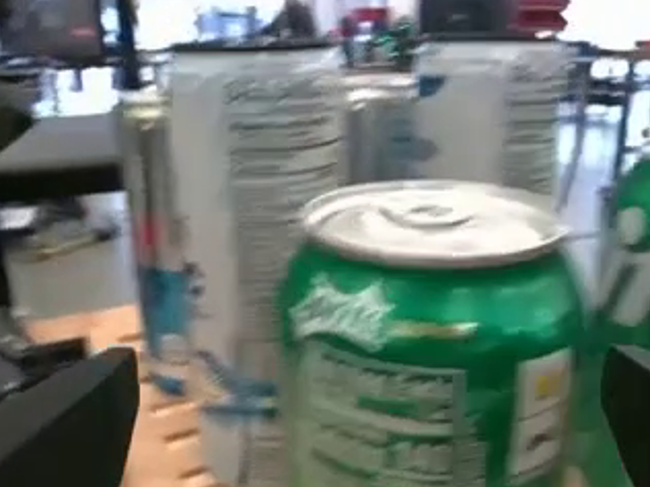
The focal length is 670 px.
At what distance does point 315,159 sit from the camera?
19.9 cm

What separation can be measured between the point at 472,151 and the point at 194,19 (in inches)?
190.54

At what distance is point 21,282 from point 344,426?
131.63 inches

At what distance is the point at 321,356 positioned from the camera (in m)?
0.127

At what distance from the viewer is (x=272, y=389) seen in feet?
0.719

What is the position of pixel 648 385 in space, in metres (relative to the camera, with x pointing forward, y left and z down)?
(0.095, -0.046, 0.020)

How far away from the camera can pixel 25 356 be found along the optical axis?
2.191ft

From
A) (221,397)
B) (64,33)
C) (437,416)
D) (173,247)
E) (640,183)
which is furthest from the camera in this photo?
(64,33)

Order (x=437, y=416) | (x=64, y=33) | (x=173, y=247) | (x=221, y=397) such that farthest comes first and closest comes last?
1. (x=64, y=33)
2. (x=173, y=247)
3. (x=221, y=397)
4. (x=437, y=416)

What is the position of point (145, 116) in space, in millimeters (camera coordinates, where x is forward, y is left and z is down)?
(265, 72, -51)

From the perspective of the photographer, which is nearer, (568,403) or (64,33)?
(568,403)

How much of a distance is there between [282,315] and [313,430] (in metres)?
0.024

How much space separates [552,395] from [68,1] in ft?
3.439

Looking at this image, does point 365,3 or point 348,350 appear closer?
point 348,350

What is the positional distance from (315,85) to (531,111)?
0.299 feet

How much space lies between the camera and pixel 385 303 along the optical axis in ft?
0.396

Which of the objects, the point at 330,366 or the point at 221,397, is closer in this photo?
the point at 330,366

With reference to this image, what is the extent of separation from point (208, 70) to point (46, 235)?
3.897 meters

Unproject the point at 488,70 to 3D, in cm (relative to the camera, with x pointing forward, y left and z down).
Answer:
(23.8, -5.8, -6.1)

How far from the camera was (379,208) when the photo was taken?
5.57 inches

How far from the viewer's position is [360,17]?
4770 mm

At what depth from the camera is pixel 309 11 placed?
15.579ft

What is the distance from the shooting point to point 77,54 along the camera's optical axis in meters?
1.022
